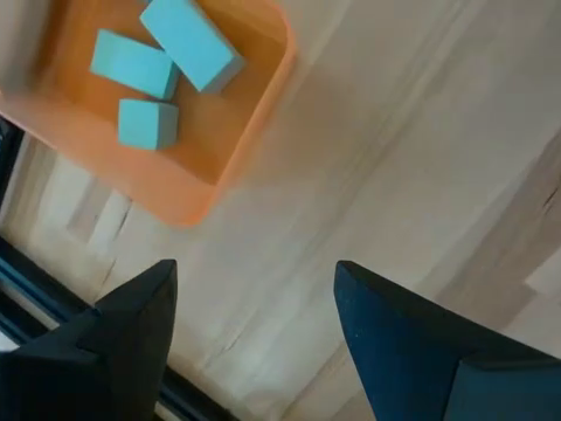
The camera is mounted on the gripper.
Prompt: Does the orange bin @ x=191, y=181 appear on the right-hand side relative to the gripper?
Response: no

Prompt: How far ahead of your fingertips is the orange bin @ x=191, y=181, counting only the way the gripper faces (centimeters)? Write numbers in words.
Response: seventeen centimetres

